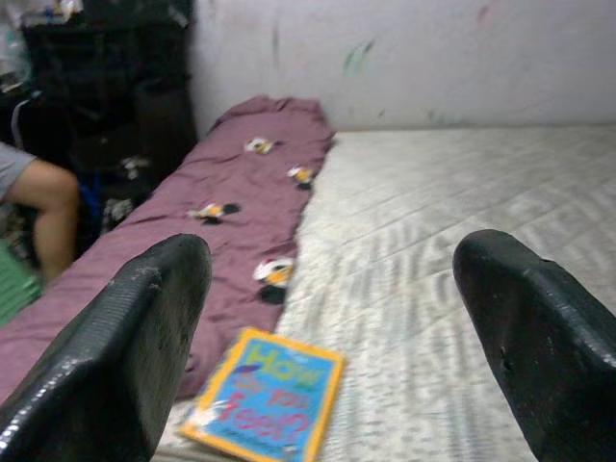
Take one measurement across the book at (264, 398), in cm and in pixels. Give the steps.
True size ≈ 16.3 cm
Endpoints: (208, 381), (327, 417)
Size in pixels = √((327 − 208)² + (417 − 381)²) = 124 px
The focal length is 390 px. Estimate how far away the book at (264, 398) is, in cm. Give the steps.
Depth = focal length × true size ÷ size in pixels = 390 × 16.3 ÷ 124 = 51.3 cm
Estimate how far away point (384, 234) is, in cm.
85.1
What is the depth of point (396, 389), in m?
0.51
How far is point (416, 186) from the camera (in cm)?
104.9
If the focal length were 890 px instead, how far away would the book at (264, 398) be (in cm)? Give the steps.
Depth = focal length × true size ÷ size in pixels = 890 × 16.3 ÷ 124 = 117.0 cm
